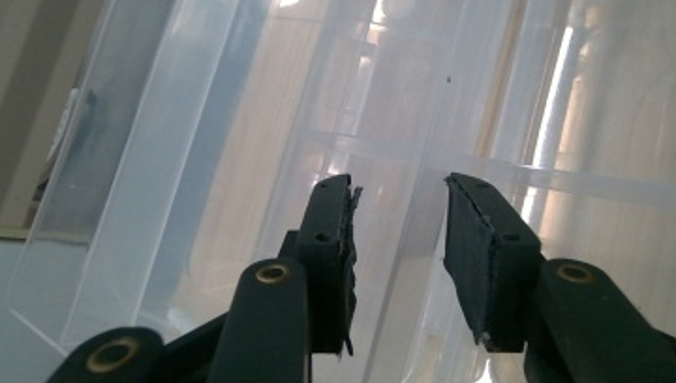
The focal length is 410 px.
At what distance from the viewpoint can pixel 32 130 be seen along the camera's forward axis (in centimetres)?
108.8

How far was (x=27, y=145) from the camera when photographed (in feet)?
3.561

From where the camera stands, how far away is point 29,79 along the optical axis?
3.468ft

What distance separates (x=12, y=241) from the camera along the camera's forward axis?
1.086m

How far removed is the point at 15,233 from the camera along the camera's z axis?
3.609 ft

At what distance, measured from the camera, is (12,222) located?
109.7cm

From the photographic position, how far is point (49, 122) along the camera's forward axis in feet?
3.654
